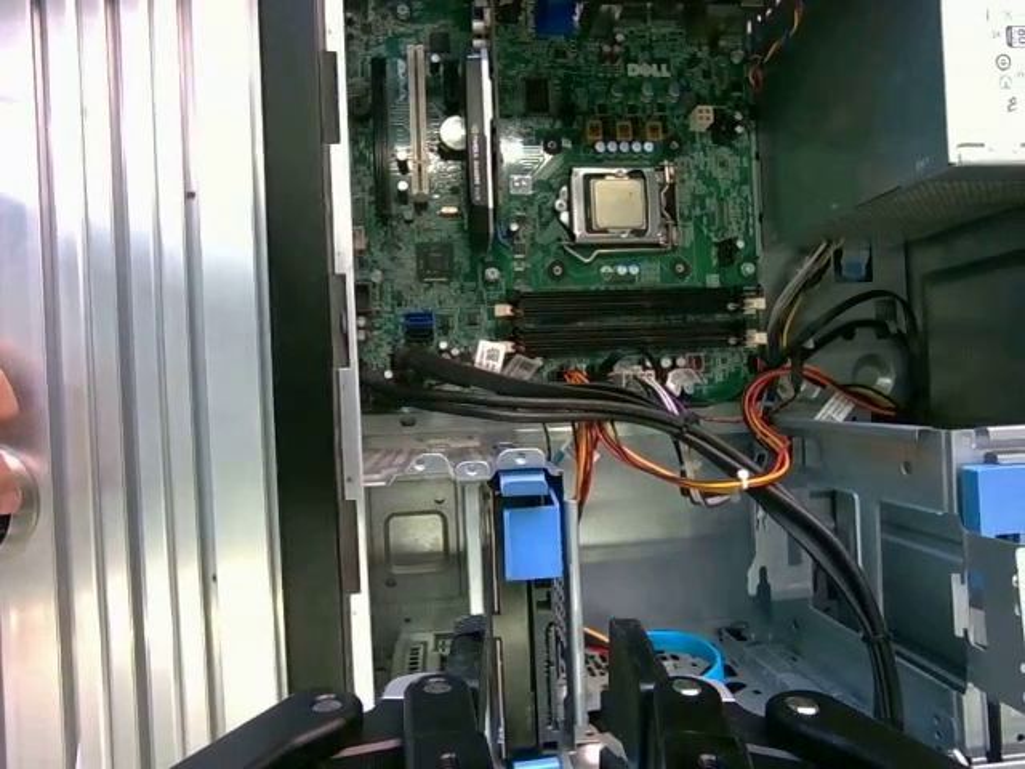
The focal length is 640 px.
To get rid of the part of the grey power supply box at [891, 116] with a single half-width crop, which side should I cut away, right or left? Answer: right
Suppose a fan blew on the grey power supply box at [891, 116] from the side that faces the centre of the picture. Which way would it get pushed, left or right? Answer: right
